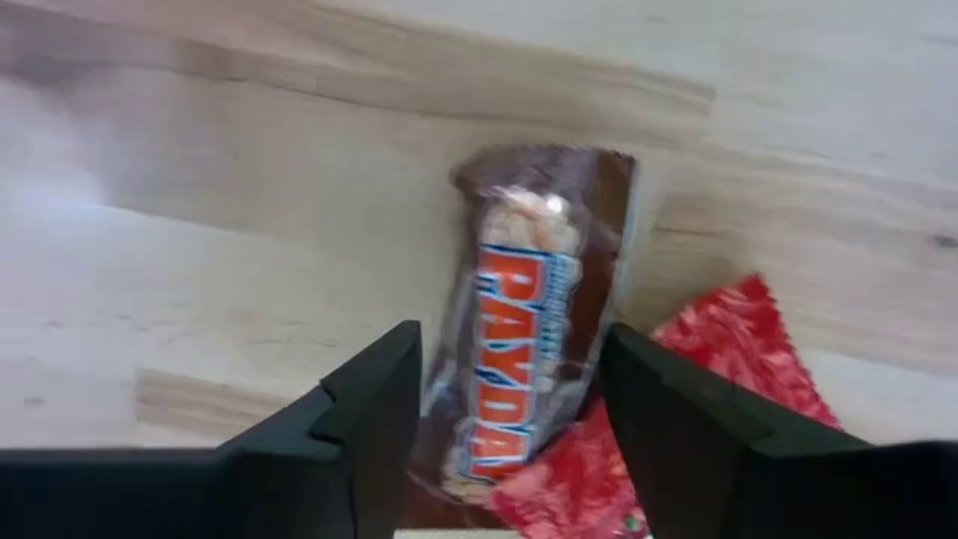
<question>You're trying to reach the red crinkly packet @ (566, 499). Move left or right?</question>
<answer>right</answer>
